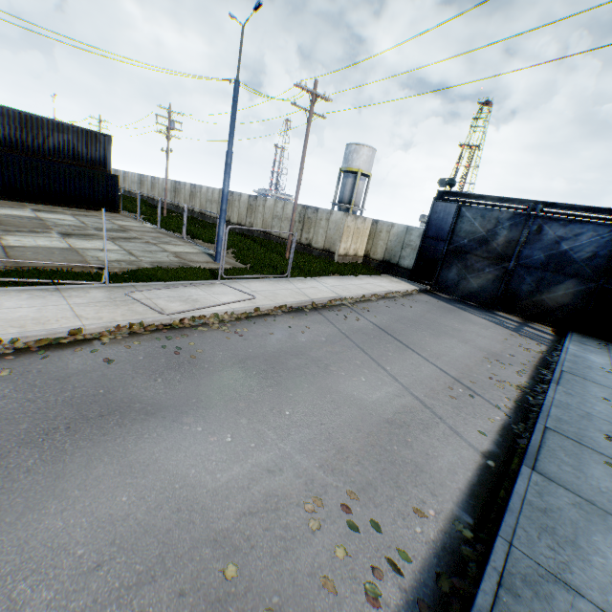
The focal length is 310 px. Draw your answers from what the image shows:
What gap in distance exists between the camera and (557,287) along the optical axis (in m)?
16.3

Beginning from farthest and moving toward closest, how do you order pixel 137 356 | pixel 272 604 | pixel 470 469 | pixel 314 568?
pixel 137 356, pixel 470 469, pixel 314 568, pixel 272 604

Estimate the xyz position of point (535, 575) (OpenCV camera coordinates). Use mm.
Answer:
(2517, 2947, 3350)

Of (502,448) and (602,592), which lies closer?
(602,592)

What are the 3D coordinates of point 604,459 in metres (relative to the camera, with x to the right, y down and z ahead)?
(5.52, 2.84, 5.65)

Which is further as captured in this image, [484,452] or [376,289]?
[376,289]

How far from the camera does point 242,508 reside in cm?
364

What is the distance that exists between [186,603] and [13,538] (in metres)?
1.79

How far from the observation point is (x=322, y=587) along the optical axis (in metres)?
3.02

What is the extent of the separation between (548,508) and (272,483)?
388 centimetres

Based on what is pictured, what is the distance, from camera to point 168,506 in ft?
11.5

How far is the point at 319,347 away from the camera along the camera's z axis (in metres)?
8.39

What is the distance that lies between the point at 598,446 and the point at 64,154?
110 feet

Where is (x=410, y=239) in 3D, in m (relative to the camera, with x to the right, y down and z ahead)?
(7.29, -4.63, 21.31)

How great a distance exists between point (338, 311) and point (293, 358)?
4857 mm

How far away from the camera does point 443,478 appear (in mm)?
4703

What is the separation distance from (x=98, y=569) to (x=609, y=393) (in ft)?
39.9

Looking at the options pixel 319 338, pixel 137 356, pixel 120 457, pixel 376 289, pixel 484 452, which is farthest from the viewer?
pixel 376 289

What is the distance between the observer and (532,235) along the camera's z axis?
16812 mm

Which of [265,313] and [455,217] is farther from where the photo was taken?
[455,217]

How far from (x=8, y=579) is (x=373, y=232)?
76.6 ft

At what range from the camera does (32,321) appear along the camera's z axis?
6359 mm

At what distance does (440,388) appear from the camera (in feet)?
24.5
